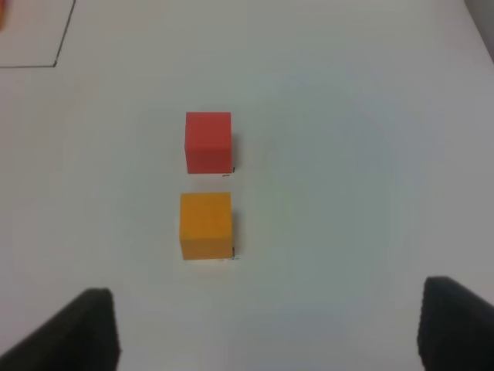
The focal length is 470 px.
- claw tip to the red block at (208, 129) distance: 12.3 inches.
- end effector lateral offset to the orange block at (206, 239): 1.1 inches left.
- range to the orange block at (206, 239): 14.2 inches.
